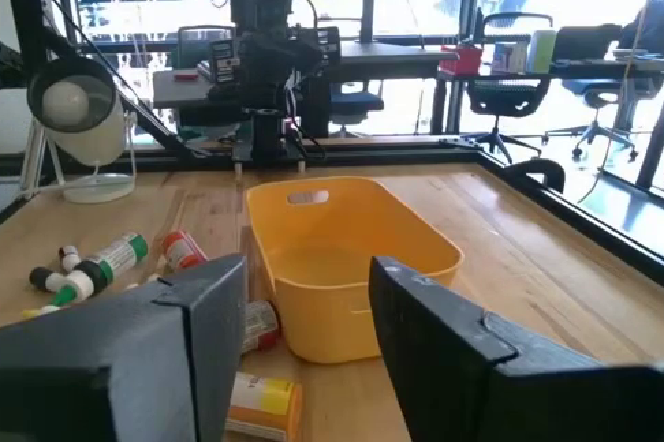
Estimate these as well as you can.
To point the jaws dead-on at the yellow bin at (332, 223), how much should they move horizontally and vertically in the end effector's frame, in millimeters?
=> Right by 55 mm, then down by 145 mm.
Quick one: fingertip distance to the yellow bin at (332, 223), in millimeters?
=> 388 mm.
